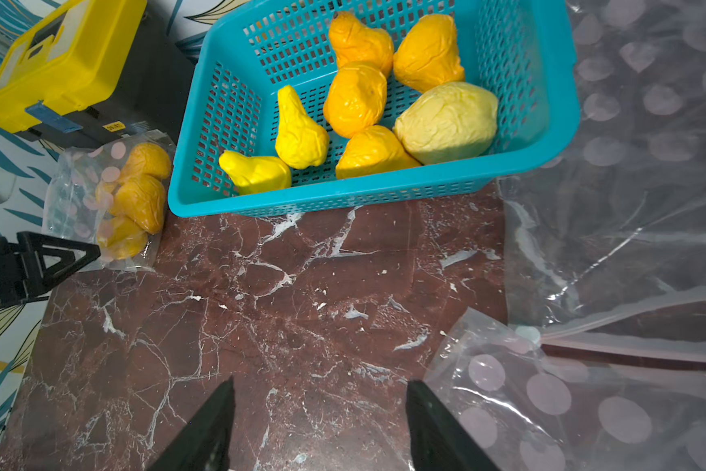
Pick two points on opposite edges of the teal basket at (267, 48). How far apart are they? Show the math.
True size ≈ 36.5 cm
Edge pixels: (186, 108), (578, 106)
Size in the image = √((578 - 186)² + (108 - 106)²) = 392 px
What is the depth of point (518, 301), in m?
0.232
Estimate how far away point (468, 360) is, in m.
0.235
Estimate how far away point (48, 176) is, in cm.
63.4
